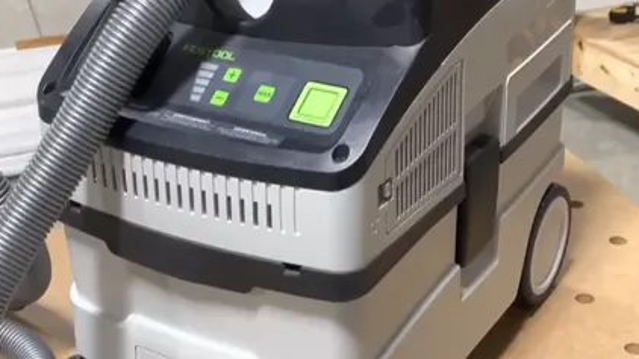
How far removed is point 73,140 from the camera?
69cm

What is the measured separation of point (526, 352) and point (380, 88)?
356mm

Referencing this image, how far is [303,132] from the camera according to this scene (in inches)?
26.3

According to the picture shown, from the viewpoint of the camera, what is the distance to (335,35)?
698 mm

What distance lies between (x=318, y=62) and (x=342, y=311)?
0.16 meters

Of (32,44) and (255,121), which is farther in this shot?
(32,44)

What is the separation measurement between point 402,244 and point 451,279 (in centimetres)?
11

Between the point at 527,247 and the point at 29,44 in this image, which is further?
the point at 29,44

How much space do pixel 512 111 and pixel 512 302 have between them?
179 mm

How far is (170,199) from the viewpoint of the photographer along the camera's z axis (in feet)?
2.30

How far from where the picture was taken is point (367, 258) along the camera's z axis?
0.67 meters

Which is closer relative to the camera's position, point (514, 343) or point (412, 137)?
point (412, 137)

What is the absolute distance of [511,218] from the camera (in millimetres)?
883

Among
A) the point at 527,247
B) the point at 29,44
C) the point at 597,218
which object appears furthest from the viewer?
the point at 29,44

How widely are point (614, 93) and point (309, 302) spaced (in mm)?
1449

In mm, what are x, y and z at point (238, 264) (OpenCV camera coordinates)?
(-51, 53, 691)

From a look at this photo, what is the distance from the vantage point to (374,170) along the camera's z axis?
2.15 feet

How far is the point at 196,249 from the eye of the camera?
70 centimetres

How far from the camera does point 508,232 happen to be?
881 mm

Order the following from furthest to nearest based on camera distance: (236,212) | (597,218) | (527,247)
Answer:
(597,218) → (527,247) → (236,212)

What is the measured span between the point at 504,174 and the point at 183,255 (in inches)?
11.1

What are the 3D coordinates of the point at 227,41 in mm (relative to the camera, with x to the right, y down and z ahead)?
(-61, -91, 736)

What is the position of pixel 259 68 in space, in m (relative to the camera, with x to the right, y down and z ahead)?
(-0.04, -0.07, 0.71)
